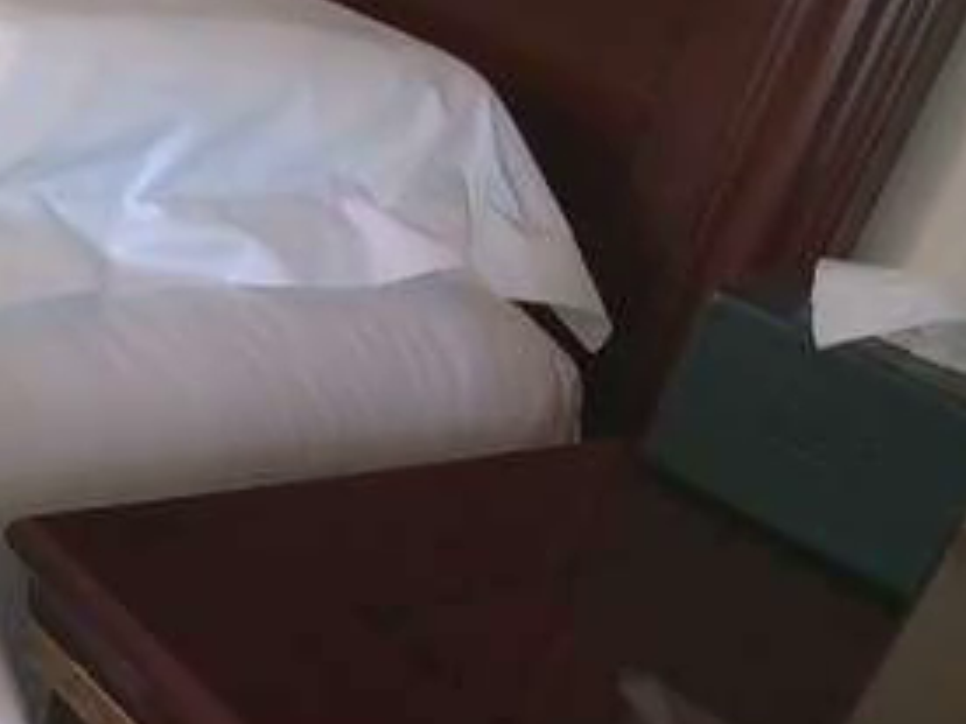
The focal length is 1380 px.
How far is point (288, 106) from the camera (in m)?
0.65
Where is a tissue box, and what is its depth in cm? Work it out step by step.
Position in the image: (859, 449)
Opposite edges: (778, 532), (873, 341)
Size in the image = √((873 − 778)² + (532 − 341)²) = 213 px
Real size ≈ 8.2 cm
Distance = focal length × real size / size in the image = 1380 × 8.2 / 213 = 53.1 cm
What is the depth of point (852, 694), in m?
0.44
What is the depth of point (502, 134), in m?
0.79
